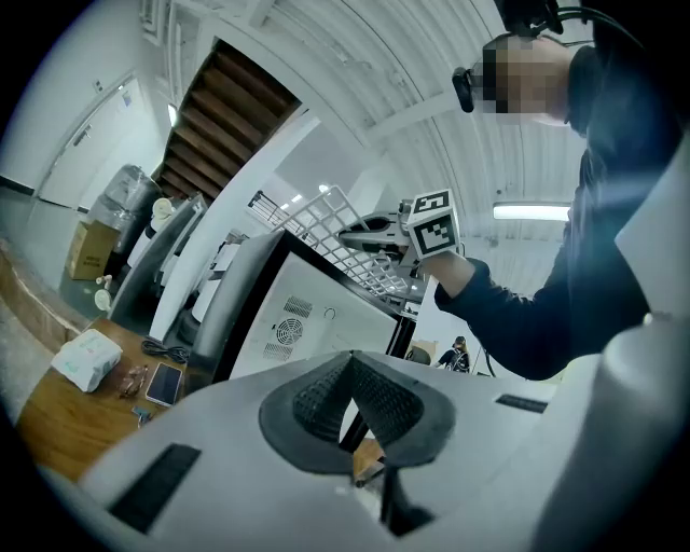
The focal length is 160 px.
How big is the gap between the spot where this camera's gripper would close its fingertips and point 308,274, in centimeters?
15.9

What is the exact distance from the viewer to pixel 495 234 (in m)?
1.827

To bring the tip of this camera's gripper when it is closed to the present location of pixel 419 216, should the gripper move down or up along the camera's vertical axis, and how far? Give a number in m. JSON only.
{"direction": "up", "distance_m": 0.132}

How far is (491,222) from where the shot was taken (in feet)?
5.627

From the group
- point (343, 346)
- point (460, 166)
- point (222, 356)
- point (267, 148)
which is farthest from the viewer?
point (460, 166)

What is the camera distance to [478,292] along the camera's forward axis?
24.2 centimetres

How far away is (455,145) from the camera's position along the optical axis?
3.814 feet

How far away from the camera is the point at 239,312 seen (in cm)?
17.6

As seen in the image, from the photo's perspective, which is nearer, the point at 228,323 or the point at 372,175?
the point at 228,323

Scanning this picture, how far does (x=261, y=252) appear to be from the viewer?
0.714 ft

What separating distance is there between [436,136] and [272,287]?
192.6 centimetres

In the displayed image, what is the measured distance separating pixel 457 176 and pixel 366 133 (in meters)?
1.099

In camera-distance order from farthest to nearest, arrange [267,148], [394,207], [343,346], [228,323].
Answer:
[394,207] → [267,148] → [343,346] → [228,323]

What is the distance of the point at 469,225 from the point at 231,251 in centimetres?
289.9

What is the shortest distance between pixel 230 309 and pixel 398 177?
86.22 inches

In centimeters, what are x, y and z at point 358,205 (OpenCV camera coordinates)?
(10.0, -62.1, 141.4)

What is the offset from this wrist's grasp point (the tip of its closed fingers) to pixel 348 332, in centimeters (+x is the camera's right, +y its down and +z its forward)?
(-0.3, 14.9, 42.9)

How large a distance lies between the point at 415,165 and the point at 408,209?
192.2 cm

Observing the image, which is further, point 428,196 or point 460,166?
point 460,166

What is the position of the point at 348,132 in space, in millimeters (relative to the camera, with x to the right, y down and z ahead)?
(13, -1392, 1304)

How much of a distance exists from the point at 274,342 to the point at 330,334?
20.2 centimetres

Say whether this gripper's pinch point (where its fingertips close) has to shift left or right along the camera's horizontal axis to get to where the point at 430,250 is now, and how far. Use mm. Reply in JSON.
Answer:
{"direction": "right", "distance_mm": 117}

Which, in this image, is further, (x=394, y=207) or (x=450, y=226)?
(x=394, y=207)

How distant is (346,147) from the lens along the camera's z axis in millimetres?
1480

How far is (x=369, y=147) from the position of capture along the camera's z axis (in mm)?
1456

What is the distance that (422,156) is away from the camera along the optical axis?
4.835 ft

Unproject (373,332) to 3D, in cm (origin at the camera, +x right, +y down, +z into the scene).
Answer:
(8.1, 18.4, 48.6)
